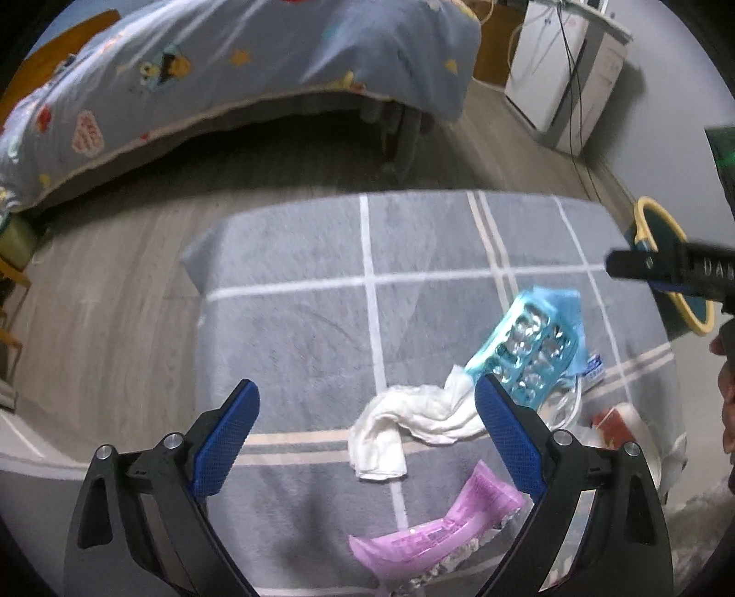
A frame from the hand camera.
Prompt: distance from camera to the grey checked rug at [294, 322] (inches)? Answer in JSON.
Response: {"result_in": 8.3}

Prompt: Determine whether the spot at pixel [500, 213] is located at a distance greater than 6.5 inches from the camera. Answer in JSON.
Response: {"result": true}

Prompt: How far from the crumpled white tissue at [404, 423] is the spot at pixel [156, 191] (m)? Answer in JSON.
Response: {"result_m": 0.864}

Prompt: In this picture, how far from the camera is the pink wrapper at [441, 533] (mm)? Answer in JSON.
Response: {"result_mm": 129}

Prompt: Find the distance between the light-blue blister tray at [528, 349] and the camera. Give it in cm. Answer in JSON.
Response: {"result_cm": 18.5}

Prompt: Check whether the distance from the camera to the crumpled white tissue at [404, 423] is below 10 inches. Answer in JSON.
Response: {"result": true}

